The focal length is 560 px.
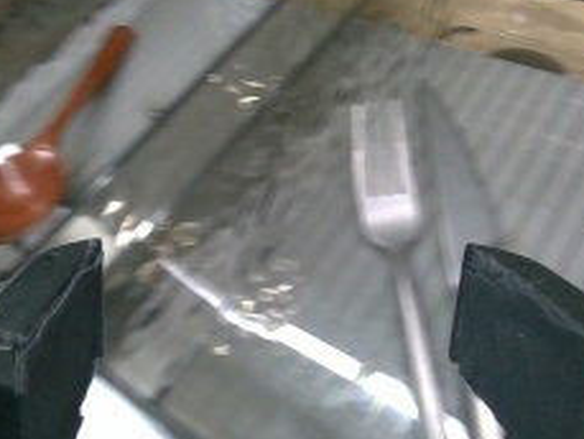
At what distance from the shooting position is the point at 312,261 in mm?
232

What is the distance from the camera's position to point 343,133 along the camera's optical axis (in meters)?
0.253

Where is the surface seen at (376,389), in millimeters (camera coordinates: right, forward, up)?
(29, 201, -60)

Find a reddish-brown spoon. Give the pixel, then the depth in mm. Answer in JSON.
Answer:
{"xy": [29, 179], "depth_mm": 235}

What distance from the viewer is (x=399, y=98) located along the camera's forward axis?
0.283 metres

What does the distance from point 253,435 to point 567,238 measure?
14.3 cm

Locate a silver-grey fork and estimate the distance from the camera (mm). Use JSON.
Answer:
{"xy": [391, 202], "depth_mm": 246}

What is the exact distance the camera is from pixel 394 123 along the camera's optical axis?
0.273 metres

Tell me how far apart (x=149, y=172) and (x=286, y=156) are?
2.13 inches

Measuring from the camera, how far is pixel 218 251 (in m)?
0.201

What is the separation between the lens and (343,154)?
262mm

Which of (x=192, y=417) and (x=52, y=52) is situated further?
(x=52, y=52)

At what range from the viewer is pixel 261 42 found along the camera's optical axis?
21.4cm

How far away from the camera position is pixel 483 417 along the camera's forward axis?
0.189 m

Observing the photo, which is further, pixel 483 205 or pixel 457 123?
pixel 457 123

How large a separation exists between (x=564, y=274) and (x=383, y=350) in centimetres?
7.5

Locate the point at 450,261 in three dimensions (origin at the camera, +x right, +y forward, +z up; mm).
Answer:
(61, 228, -17)

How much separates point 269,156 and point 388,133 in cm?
8.9

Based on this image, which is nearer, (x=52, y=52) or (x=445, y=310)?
(x=445, y=310)
